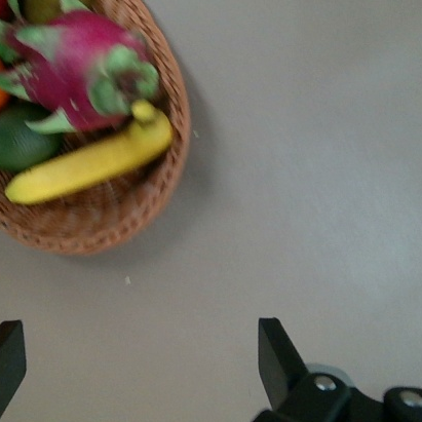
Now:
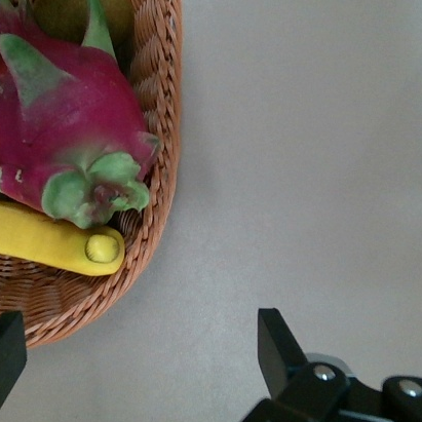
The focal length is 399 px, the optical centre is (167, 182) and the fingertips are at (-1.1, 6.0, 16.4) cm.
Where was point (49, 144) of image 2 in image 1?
[76, 71]
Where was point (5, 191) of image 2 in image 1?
[73, 123]
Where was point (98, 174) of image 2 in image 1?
[114, 71]
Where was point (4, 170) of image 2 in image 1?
[64, 107]
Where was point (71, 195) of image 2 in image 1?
[107, 93]
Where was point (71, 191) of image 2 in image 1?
[105, 91]
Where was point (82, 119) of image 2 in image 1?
[85, 46]
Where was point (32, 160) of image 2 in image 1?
[74, 88]
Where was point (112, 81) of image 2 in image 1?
[91, 18]
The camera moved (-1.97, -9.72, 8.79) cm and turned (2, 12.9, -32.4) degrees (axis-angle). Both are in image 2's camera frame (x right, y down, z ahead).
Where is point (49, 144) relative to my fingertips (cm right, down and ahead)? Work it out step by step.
Same point in image 1: (76, 71)
Lens distortion: small
Without the rotation = (76, 71) rotated by (-2, -12.9, 32.4) degrees = (58, 21)
Shift in y = 21 - 144 = -123 px
Pixels from centre = 21 - 182 = -161 px
Depth = (focal length * move down - pixels from centre * move ahead) / shift = (399 * (-9.72) - (-161) * 8.79) / (-123) = (-3878.28 - (-1415.19)) / (-123) = -2463.09 / (-123) = 20.0 cm
Right of the camera = (x - centre x) * depth / focal length = (49 - 167) * 20.0 / 399 = -5.9 cm
Down from the camera = (y - centre y) * depth / focal length = (144 - 182) * 20.0 / 399 = -1.9 cm
From the fingertips = (right, down, depth) - fingertips = (-5.9, -1.9, 20.0) - (-1.1, 6.0, 16.4) = (-4.8, -7.9, 3.6) cm
Would closing now pinch that exact spot? no
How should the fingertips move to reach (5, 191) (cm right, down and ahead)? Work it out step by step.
Same point in image 1: (73, 123)
Lens distortion: small
Without the rotation = (73, 123) rotated by (-2, -12.9, 32.4) degrees = (24, 63)
Shift in y = 63 - 191 = -128 px
Pixels from centre = 63 - 182 = -119 px
Depth = (focal length * move down - pixels from centre * move ahead) / shift = (399 * (-9.72) - (-119) * 8.79) / (-128) = (-3878.28 - (-1046.01)) / (-128) = -2832.27 / (-128) = 22.1 cm
Right of the camera = (x - centre x) * depth / focal length = (5 - 167) * 22.1 / 399 = -9.0 cm
Down from the camera = (y - centre y) * depth / focal length = (191 - 182) * 22.1 / 399 = 0.5 cm
From the fingertips = (right, down, depth) - fingertips = (-9.0, 0.5, 22.1) - (-1.1, 6.0, 16.4) = (-7.9, -5.5, 5.7) cm
Would closing now pinch that exact spot? no
